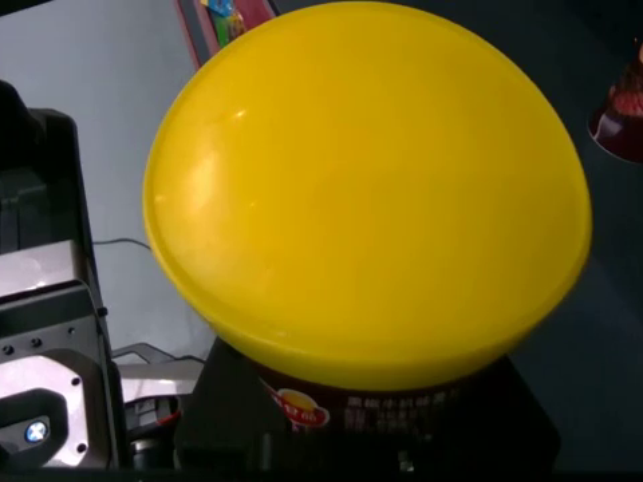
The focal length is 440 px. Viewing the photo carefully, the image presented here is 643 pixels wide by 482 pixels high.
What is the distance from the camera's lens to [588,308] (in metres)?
0.287

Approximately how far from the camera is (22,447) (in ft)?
1.238

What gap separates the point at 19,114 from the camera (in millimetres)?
470

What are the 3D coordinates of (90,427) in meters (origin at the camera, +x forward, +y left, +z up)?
(0.382, 0.206, -0.166)

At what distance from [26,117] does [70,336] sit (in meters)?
0.253

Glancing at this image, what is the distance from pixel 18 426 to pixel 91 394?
0.069m

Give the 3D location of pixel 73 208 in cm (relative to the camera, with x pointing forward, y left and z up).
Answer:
(48.9, 28.3, 3.7)

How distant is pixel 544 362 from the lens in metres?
0.274

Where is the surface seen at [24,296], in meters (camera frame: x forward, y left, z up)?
(0.429, 0.299, -0.056)

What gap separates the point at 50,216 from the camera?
47.8 cm

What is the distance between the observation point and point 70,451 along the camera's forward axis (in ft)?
1.208

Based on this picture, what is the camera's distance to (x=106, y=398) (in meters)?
0.411

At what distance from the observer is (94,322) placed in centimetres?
45.3

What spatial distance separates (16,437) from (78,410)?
0.197ft

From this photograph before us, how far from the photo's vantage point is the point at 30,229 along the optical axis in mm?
465
